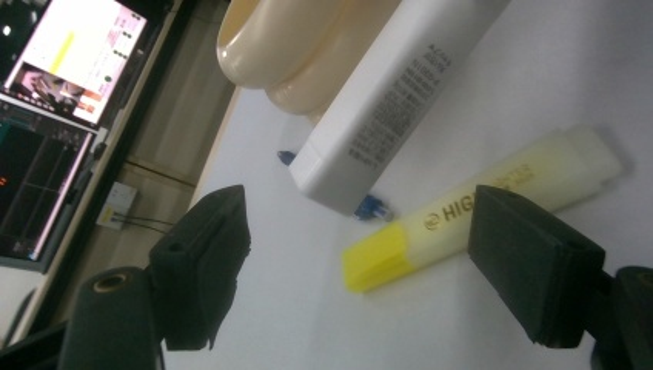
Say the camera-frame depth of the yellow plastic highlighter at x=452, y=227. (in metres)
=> around 0.136 m
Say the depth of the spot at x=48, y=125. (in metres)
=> around 1.547 m
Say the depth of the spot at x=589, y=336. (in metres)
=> around 0.086 m
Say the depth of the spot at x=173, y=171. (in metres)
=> around 1.481 m
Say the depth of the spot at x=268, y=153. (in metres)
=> around 0.328 m
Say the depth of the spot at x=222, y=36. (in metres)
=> around 0.201 m
